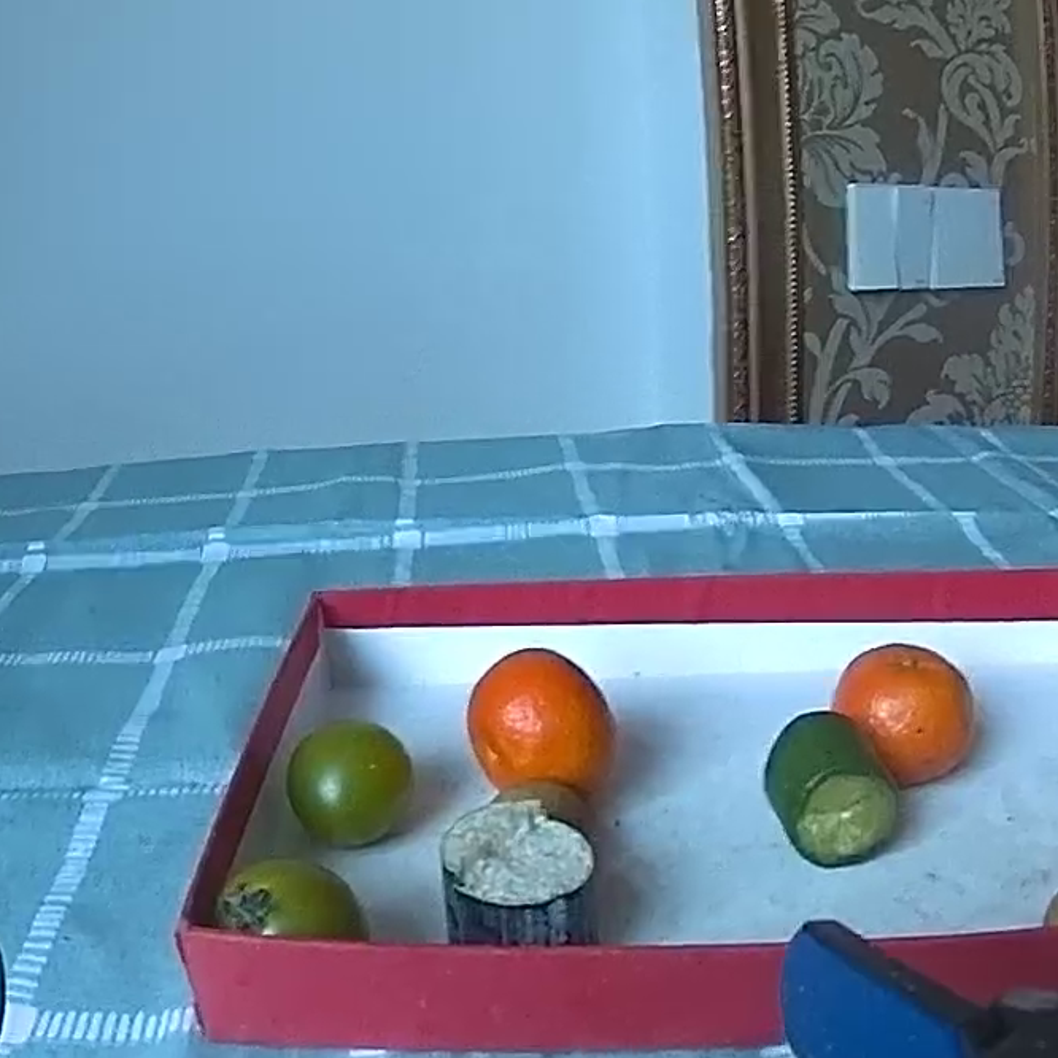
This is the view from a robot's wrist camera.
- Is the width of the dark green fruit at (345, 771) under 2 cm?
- Nope.
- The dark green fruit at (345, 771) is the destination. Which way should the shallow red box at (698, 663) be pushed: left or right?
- Left.
